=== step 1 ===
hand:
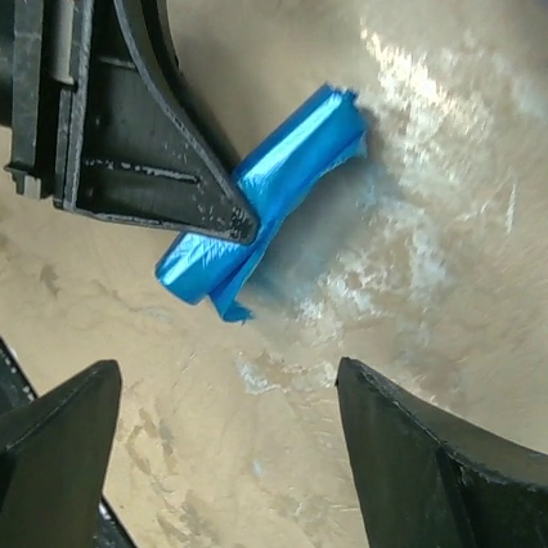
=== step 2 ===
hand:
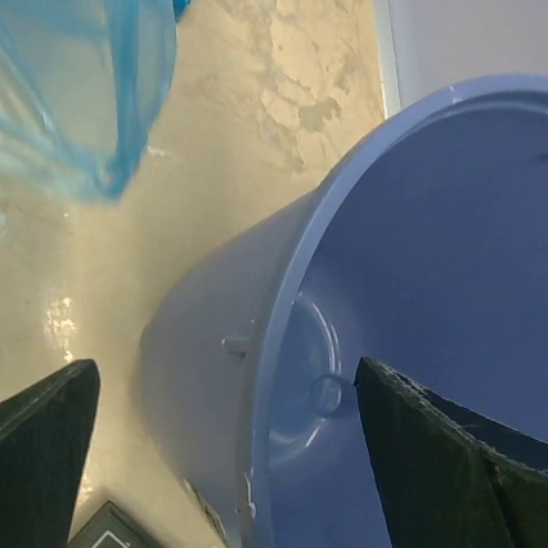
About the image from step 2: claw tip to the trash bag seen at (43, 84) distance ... 324mm
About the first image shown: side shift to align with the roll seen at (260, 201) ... right: 14mm
